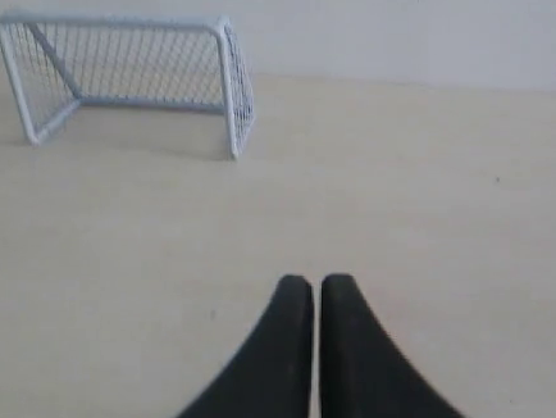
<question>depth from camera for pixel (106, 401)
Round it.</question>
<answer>37 cm</answer>
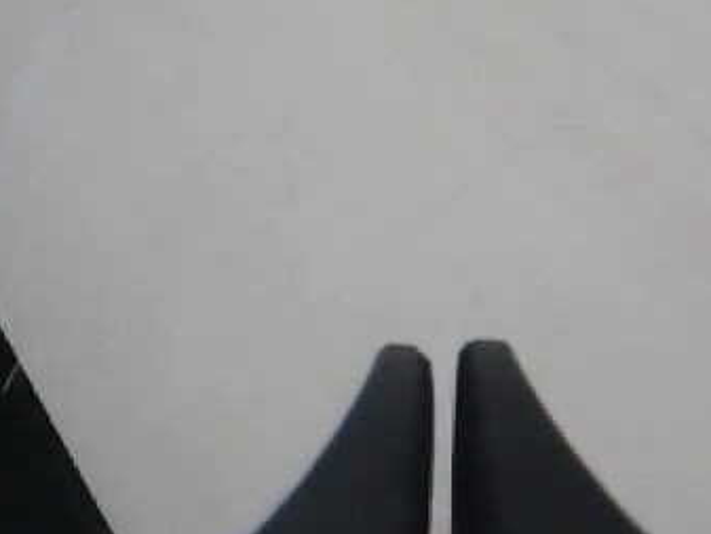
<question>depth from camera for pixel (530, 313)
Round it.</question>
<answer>35 cm</answer>
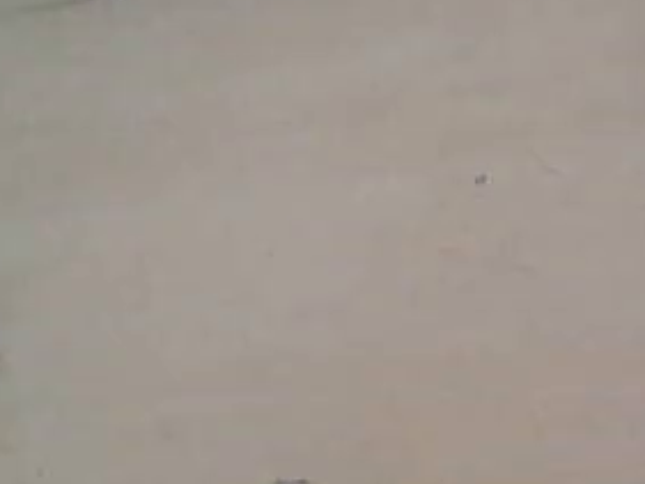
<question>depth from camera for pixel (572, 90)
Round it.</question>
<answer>38 cm</answer>
